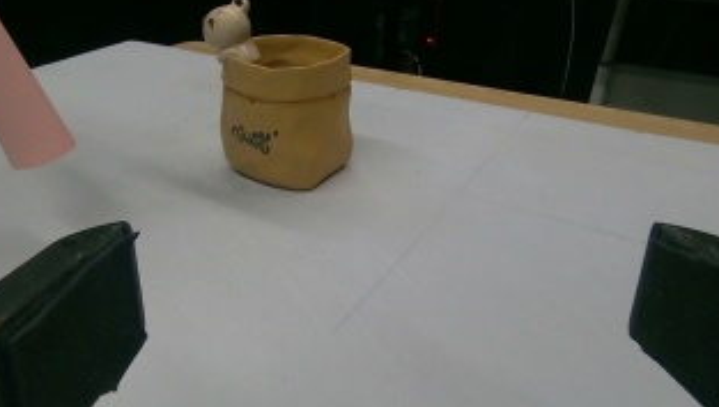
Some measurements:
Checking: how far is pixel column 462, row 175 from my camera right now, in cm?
approx. 32.6 centimeters

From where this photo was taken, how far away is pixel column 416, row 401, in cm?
approx. 18.0 centimeters

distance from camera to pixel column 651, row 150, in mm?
approx. 351 millimeters

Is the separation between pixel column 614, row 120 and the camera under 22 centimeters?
no

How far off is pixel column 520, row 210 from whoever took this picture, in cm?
approx. 28.9 centimeters

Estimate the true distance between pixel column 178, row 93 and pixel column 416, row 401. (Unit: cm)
approx. 39.0 centimeters

